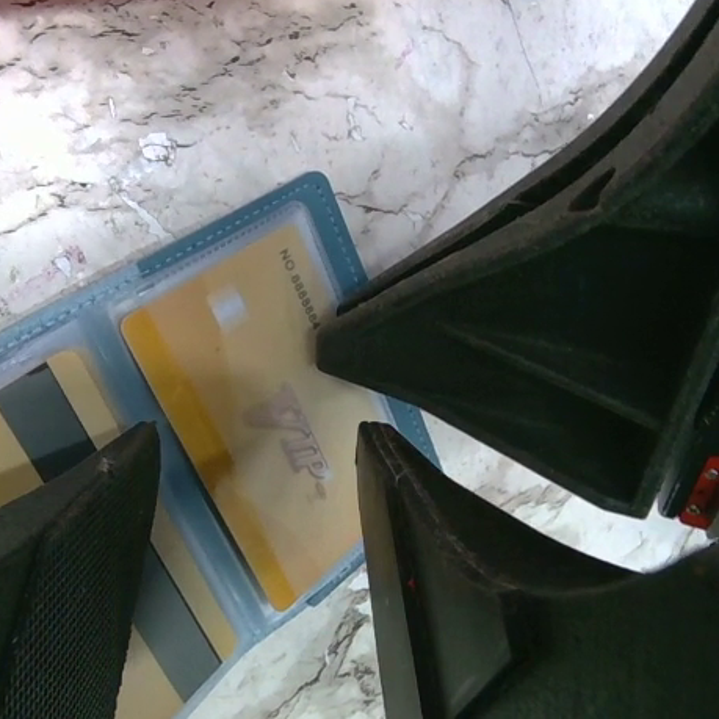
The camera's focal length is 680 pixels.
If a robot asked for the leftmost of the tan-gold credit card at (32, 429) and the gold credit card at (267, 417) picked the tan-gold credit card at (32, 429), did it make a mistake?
no
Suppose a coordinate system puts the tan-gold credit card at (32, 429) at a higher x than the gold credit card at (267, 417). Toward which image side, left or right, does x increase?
left
